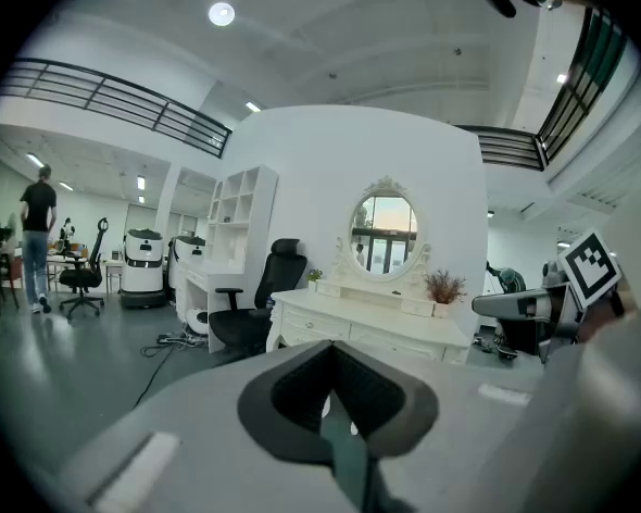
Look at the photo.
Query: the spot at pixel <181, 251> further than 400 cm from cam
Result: no
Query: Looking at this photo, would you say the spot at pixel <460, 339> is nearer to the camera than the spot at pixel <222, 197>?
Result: yes
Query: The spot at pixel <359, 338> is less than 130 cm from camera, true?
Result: yes
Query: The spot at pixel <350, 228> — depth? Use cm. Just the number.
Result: 113.8
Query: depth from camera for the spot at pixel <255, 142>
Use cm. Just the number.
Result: 219.9
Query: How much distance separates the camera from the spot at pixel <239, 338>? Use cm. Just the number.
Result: 90.1
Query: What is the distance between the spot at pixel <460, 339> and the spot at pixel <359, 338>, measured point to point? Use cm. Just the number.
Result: 42.1
